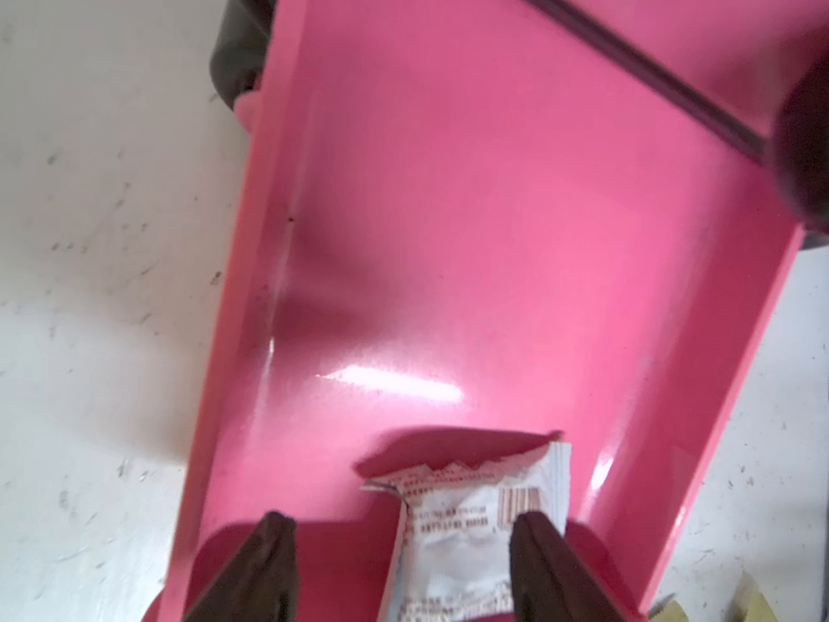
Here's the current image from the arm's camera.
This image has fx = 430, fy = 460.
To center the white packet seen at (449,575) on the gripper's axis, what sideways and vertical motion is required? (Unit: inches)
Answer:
right 0.5 in, down 1.6 in
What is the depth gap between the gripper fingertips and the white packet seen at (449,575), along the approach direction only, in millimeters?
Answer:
15 mm
